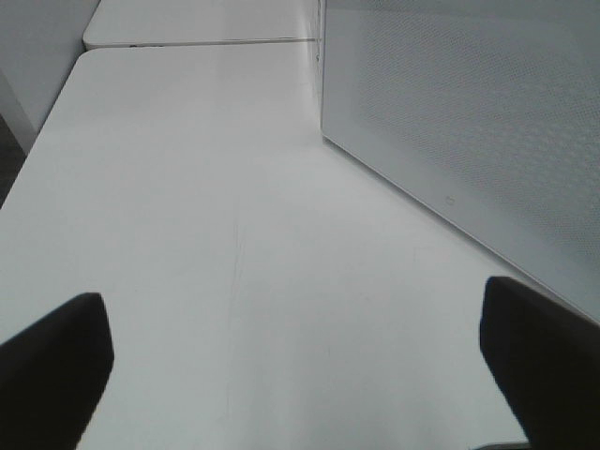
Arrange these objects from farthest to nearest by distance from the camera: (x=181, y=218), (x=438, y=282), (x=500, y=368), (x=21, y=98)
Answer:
(x=21, y=98), (x=181, y=218), (x=438, y=282), (x=500, y=368)

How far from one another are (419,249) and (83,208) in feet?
1.141

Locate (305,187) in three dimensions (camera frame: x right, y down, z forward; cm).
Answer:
(0.7, -1.9, 50.5)

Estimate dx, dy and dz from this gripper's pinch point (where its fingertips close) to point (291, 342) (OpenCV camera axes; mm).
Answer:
(-6, 83, 266)

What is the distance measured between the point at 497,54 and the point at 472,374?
0.243 metres

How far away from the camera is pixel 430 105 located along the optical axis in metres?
0.403

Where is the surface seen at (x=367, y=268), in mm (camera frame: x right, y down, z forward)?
(64, 60, 433)

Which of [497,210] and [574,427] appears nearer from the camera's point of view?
[574,427]

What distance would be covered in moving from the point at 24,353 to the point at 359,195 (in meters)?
0.425

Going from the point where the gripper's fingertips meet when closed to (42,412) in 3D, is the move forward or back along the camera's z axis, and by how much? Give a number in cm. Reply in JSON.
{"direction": "back", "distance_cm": 2.9}

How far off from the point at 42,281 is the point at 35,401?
391 millimetres

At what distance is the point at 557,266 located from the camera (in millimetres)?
399

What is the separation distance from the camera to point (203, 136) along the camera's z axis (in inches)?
22.27

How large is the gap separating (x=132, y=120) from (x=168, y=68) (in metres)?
0.118

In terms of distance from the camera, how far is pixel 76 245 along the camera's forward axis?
1.506 feet

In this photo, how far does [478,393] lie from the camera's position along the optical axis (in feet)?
1.172

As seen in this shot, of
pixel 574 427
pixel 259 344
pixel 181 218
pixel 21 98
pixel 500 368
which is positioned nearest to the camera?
pixel 574 427

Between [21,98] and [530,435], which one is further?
[21,98]

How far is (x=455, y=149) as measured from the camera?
40.7cm

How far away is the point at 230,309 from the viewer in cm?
40.8

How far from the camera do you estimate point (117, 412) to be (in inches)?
13.87

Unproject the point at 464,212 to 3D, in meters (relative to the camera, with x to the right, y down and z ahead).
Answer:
(0.160, 0.007, 0.446)

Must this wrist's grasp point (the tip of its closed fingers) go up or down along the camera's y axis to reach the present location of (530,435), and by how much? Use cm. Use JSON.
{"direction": "down", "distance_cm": 1.9}

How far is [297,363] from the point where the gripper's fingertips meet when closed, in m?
0.271

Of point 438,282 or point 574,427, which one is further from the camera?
point 438,282

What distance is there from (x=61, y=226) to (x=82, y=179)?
6.8 cm

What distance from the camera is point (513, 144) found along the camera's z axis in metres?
0.361
